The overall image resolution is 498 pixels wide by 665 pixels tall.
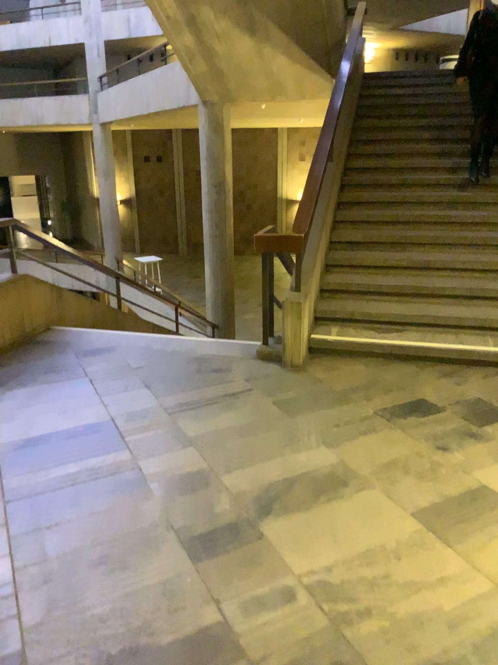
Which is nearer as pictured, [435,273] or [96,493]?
[96,493]

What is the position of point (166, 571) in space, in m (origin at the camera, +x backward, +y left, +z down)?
(-2.01, 0.30, 0.90)

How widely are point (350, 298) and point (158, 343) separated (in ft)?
5.19

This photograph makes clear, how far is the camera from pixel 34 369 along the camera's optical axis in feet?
12.9

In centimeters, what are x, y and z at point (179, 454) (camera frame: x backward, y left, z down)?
(-278, 35, 65)

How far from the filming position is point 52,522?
2.28 metres

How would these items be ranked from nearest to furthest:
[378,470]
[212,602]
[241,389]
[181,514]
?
1. [212,602]
2. [181,514]
3. [378,470]
4. [241,389]

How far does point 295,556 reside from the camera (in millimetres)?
2078

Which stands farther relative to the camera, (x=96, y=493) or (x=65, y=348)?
(x=65, y=348)

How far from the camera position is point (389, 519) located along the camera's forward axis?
7.49ft

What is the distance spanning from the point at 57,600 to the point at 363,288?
3.30 m

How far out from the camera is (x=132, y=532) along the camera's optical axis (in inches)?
87.3

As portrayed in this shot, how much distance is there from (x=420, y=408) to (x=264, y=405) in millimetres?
926

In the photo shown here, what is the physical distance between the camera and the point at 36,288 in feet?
15.0

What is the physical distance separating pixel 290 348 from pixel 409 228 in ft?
6.14

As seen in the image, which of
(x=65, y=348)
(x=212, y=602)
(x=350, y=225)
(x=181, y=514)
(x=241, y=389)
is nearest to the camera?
(x=212, y=602)

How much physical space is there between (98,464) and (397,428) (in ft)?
5.22

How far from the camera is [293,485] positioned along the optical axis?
2516 millimetres

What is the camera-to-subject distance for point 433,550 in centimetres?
210

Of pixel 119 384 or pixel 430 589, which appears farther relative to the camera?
pixel 119 384

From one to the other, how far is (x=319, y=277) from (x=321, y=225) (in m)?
0.64

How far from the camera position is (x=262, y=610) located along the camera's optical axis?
1838mm

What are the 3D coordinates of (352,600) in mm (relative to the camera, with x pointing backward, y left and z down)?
(-1874, -358, 937)
